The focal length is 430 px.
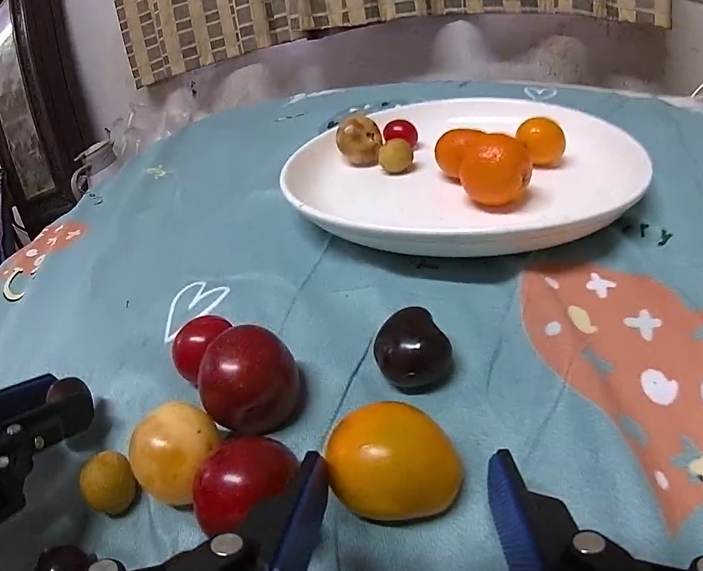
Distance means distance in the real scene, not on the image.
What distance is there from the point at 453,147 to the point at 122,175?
49.6 cm

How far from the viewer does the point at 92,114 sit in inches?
54.39

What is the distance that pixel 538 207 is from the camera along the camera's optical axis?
0.812 feet

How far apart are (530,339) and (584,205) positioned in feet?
0.405

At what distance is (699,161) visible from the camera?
265 mm

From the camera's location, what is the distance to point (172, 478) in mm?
130

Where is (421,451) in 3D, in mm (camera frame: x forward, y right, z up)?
(113, 19, -46)

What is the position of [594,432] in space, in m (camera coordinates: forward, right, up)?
(0.123, 0.083, -0.049)

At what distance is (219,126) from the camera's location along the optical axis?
0.617 metres

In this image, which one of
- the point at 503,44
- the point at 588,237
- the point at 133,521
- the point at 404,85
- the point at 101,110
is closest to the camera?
the point at 133,521

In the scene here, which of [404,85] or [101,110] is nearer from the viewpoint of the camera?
[404,85]

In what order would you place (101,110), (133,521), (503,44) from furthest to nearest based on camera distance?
1. (101,110)
2. (503,44)
3. (133,521)

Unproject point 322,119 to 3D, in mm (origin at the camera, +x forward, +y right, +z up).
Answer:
(488, -38, 198)

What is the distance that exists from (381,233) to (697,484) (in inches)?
6.79

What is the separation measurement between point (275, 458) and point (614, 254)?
0.197 m

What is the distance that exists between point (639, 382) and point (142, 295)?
0.972ft

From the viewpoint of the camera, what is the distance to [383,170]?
0.333 meters

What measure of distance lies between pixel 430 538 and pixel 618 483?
0.063 m

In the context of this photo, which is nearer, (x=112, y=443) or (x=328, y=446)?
(x=328, y=446)

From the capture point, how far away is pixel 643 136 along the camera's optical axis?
319 mm

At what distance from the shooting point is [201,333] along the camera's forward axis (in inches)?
7.29

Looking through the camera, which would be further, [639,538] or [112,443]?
[112,443]

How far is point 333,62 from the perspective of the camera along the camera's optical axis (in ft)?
3.435
